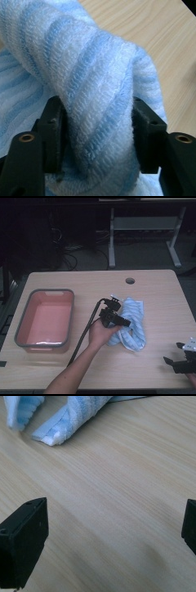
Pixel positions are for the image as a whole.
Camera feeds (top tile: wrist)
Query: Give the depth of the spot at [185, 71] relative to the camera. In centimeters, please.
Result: approximately 26 cm
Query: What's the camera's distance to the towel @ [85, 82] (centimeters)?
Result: approximately 8 cm
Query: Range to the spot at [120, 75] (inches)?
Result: approximately 3 in
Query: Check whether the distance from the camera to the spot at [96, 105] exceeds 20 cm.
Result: no
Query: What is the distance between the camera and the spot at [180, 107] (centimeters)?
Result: approximately 24 cm
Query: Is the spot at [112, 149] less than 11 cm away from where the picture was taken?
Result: yes
